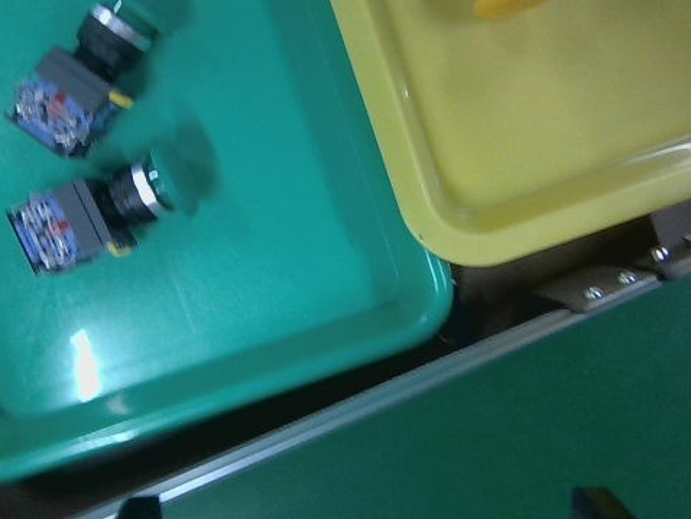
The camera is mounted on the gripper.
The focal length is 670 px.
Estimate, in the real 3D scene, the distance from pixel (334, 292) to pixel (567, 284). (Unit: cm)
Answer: 10.8 centimetres.
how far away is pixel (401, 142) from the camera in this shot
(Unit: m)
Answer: 0.295 metres.
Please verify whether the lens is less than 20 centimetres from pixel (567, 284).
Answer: No.
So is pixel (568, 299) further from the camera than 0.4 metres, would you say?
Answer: No.
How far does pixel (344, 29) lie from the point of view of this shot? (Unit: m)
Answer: 0.290 metres.
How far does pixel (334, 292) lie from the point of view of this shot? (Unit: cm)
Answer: 32.7 centimetres.
